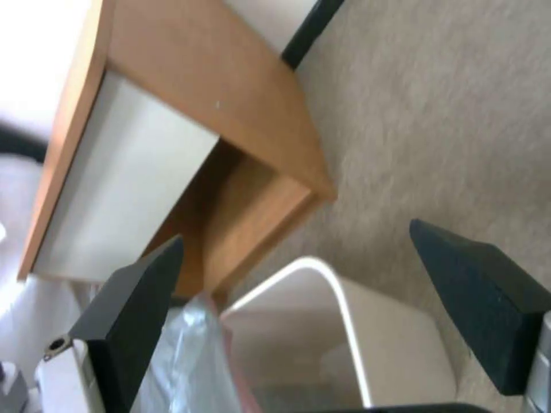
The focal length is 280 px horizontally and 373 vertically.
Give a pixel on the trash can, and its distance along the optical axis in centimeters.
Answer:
(396,344), 25.4 centimeters

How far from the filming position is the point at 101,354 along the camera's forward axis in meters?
0.072

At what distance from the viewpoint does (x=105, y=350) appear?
72 millimetres

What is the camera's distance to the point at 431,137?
1.502 feet

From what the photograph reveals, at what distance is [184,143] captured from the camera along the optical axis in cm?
38.4

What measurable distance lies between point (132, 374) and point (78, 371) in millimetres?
19

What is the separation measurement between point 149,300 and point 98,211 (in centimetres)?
39.6

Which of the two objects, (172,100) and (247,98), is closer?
(172,100)

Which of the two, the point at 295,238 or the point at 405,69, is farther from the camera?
the point at 295,238

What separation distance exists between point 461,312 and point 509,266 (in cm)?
1.8

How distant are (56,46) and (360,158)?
0.638m

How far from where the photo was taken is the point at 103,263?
50.7 cm

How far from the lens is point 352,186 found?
1.785 ft

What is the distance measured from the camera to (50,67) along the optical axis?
59.1cm

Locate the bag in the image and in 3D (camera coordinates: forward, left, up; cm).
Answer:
[184, 356], at (28.1, 9.2, -11.4)

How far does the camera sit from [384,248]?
1.552 feet

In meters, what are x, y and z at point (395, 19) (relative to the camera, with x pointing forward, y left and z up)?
(0.553, -0.236, 0.278)

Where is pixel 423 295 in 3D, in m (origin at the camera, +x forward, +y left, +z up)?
(0.414, -0.219, -0.100)

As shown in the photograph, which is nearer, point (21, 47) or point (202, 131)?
point (202, 131)
